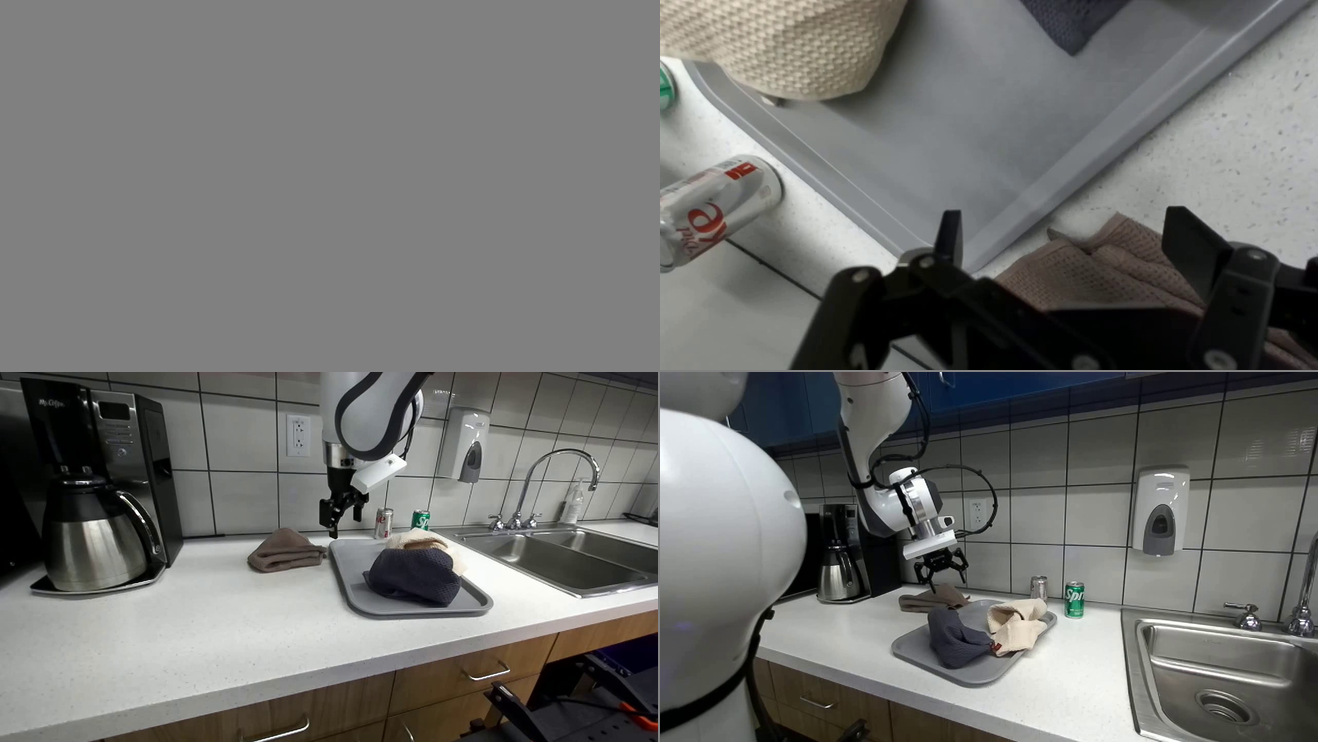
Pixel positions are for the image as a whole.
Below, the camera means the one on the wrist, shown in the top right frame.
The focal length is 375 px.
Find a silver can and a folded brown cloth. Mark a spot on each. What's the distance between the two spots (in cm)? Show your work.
Silver can: pixel (721, 211), depth ≈ 29.8 cm
Folded brown cloth: pixel (1096, 272), depth ≈ 24.4 cm
Offset across the image ≈ 28.4 cm
Depth offset = 29.8 − 24.4 = 5.4 cm
Distance = √(offset across the image² + depth offset²) = √(28.4² + 5.4²) = 28.9 cm
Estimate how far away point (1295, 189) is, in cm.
22.6
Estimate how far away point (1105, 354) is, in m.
0.07
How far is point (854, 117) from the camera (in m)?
0.29
